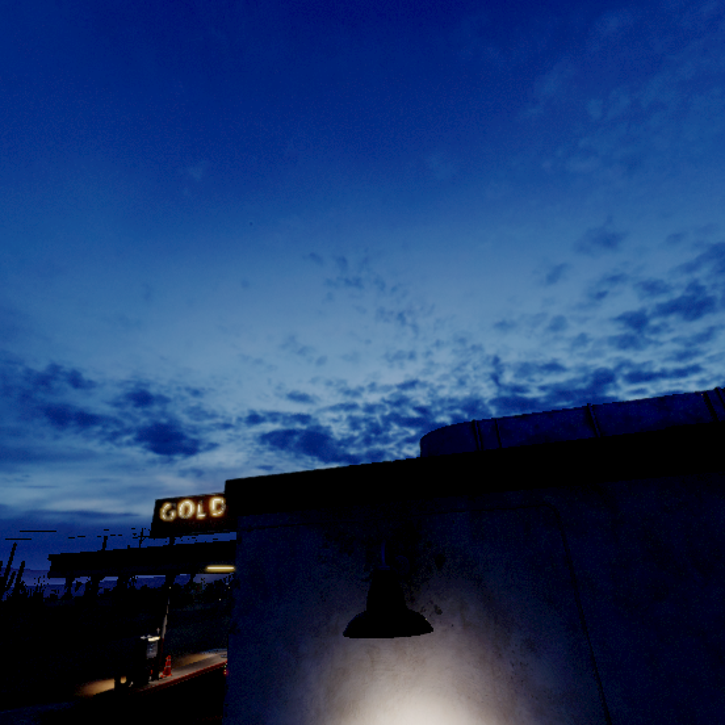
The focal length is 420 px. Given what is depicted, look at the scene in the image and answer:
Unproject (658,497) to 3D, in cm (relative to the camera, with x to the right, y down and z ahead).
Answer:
(175, 81, 250)

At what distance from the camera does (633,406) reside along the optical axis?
367 centimetres

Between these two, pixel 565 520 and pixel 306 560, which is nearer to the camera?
pixel 565 520

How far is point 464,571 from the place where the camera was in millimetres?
2602

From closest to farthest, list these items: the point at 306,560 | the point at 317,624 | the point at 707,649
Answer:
1. the point at 707,649
2. the point at 317,624
3. the point at 306,560

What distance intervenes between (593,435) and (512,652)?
1987mm

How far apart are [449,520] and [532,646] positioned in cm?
78

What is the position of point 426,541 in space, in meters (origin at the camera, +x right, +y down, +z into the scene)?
(0.41, 1.18, 2.73)

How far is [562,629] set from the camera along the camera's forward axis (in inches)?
92.9

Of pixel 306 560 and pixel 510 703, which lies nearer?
pixel 510 703

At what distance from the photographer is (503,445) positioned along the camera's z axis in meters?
3.82

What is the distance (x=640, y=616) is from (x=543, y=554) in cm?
53

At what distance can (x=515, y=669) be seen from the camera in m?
2.34

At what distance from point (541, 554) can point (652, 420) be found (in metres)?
1.85

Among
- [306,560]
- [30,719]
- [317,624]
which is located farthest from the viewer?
[30,719]

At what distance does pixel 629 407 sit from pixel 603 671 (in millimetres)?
2165

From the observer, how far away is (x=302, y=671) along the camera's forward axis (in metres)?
2.61

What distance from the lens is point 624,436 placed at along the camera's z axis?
8.56 feet

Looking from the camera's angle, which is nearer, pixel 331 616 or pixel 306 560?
pixel 331 616

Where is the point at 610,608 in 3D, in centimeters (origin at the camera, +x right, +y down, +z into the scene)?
(137, 137, 234)

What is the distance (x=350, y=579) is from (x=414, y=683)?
0.66 m

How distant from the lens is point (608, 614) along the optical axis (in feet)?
7.66

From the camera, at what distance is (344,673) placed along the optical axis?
2.55 m
